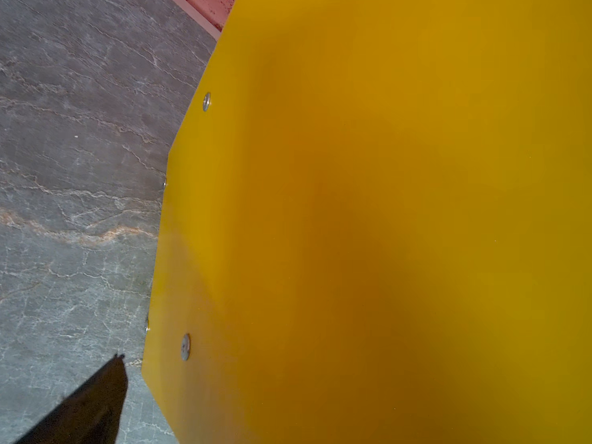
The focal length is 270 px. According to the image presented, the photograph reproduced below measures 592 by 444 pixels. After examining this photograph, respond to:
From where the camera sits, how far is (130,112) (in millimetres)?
257

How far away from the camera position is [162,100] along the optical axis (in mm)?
282

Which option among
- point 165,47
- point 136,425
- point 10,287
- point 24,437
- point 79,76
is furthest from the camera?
point 165,47

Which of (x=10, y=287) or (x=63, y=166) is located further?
(x=63, y=166)

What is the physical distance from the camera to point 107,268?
217mm

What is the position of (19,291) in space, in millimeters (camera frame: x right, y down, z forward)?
(-210, 50, 179)

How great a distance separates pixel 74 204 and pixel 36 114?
0.271 feet

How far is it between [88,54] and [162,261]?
217mm

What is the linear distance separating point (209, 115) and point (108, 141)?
15.7 cm

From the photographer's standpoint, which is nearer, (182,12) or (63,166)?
(63,166)

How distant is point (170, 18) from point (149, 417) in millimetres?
403

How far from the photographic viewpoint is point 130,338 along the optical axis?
8.56 inches

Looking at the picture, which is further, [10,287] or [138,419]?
[138,419]

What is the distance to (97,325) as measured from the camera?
205mm

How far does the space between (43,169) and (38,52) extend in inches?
4.28

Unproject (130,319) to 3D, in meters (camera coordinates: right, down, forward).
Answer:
(-0.146, 0.081, 0.221)

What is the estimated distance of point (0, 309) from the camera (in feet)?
0.559

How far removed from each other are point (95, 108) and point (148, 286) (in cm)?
17.1

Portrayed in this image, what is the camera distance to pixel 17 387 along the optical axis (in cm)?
16.9

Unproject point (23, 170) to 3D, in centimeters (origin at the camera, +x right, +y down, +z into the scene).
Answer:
(-22.7, -4.0, 19.4)

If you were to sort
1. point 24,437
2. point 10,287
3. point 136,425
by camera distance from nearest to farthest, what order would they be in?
point 24,437 → point 10,287 → point 136,425

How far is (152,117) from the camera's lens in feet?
0.887

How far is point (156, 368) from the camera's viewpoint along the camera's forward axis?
16.8 centimetres
